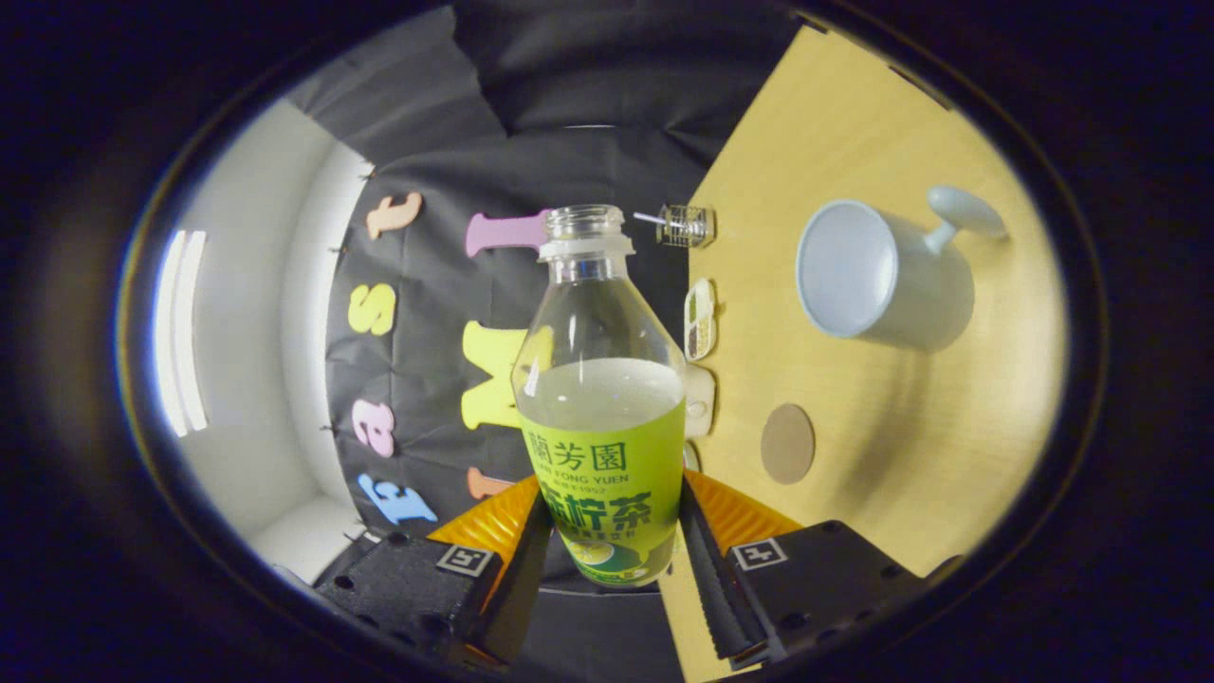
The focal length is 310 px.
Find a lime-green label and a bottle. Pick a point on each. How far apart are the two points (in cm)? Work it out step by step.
Lime-green label: pixel (609, 472), depth ≈ 8.9 cm
Bottle: pixel (596, 378), depth ≈ 8.8 cm
Offset across the image ≈ 3.5 cm
Depth offset = 8.9 − 8.8 = 0.1 cm
Total distance = √(offset across the image² + depth offset²) = √(3.5² + 0.1²) = 3.5 cm
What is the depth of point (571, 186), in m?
0.799
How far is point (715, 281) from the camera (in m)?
0.541
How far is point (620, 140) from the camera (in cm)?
76.7
